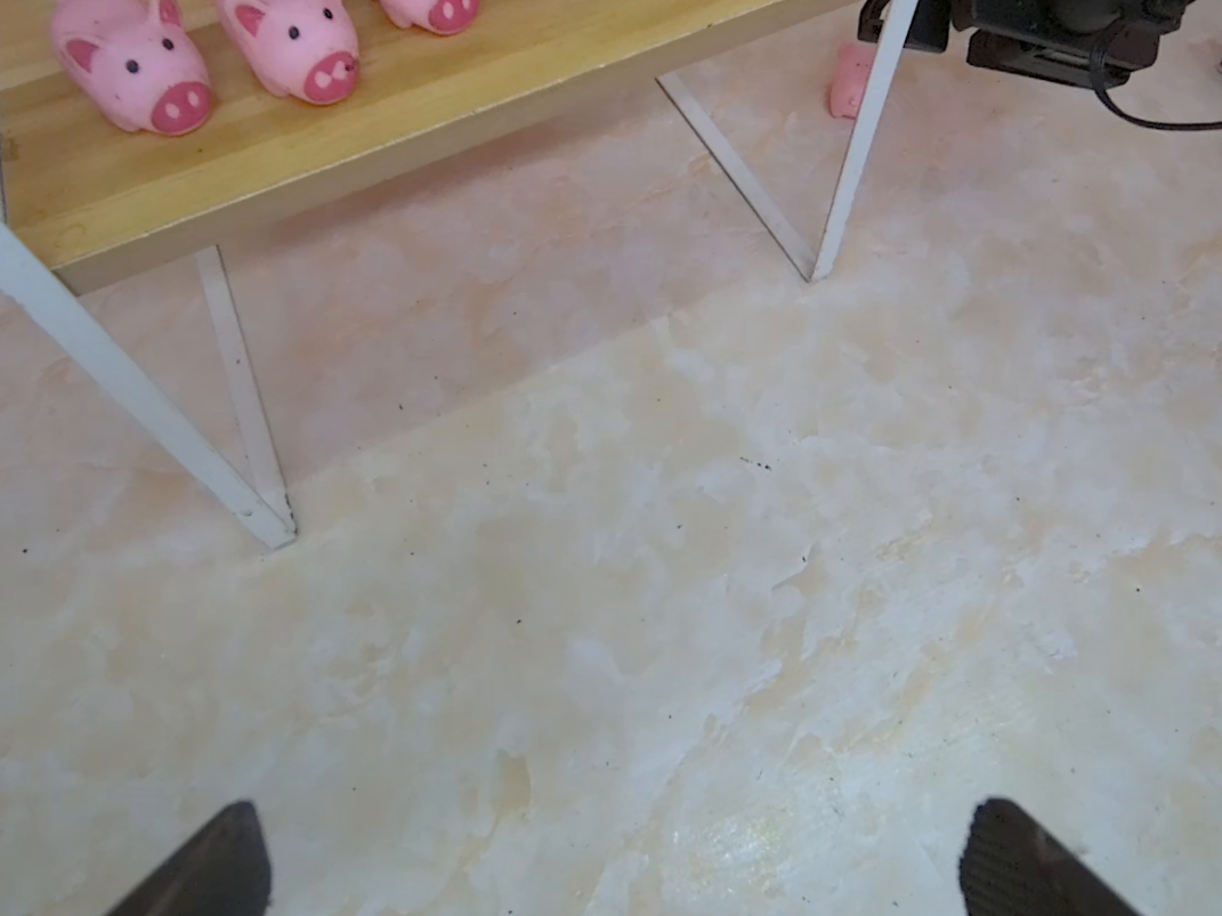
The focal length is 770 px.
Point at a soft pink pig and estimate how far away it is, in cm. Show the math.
Location: (282, 9)
Opposite edges: (225, 27), (353, 27)
Span in pixels = 353 - 225 = 128 px
Real span ~ 3.4 cm
Distance from the camera = focal length * real span / span in pixels = 770 * 3.4 / 128 = 20.5 cm
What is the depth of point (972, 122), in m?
0.455
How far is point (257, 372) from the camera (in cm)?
37.9
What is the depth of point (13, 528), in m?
0.340
